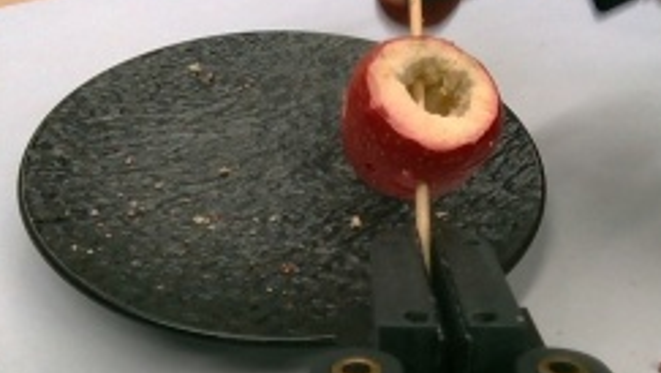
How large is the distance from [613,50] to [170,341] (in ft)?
1.126

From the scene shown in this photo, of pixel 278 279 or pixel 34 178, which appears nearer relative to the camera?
pixel 278 279

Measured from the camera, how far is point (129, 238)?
0.211m

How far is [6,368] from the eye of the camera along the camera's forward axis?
0.610 ft

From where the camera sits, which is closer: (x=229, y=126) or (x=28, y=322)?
(x=28, y=322)

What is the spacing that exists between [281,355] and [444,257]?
0.115 m

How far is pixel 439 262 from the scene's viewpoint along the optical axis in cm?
9.2

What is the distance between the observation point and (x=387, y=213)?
23.6 centimetres

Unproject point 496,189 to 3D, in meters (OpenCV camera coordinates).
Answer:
(0.068, 0.001, 0.238)

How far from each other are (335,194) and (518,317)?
0.173 m

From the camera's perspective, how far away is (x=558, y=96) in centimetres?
33.9

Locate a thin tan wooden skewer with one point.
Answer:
[420,221]

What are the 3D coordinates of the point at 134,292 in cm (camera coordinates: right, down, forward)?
(-6.1, 3.4, 18.5)

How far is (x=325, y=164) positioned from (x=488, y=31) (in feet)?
0.674

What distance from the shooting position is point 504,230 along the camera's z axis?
217 millimetres

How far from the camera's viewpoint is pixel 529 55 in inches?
14.91

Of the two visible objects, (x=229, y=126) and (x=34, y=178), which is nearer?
(x=34, y=178)

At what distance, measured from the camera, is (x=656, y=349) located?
198mm
